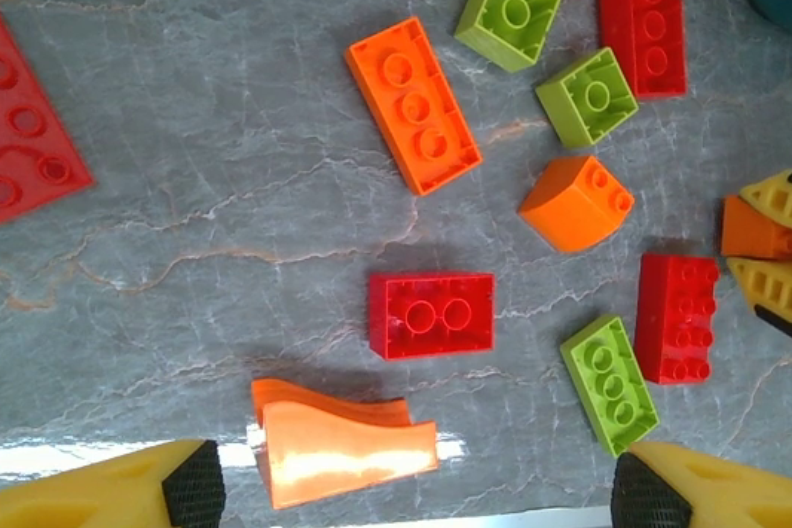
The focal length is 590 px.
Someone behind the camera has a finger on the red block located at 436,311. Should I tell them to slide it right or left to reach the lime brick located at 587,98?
right

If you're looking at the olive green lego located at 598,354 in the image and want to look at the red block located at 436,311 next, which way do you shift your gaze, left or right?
left

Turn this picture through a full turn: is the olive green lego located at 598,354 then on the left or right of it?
right

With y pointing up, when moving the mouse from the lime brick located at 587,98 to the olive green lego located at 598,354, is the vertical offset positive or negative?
negative

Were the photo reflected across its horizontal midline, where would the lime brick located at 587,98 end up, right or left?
right

